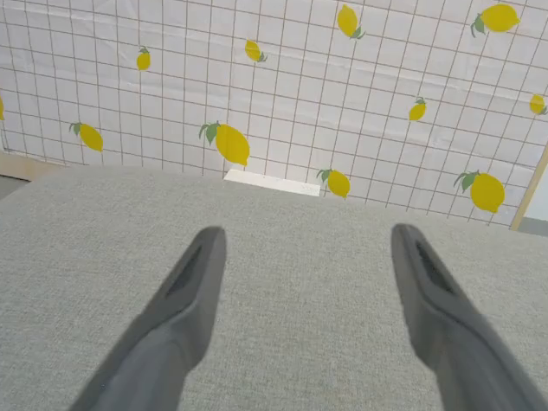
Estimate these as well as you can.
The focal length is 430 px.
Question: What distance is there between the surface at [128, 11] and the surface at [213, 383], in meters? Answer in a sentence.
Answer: From the surface at [128, 11] to the surface at [213, 383] it is 0.823 m.

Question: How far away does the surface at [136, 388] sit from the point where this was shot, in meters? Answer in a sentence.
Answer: From the viewpoint of this photo, the surface at [136, 388] is 0.069 m away.

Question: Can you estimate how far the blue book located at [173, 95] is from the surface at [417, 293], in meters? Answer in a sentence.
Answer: There isn't a blue book in this view.

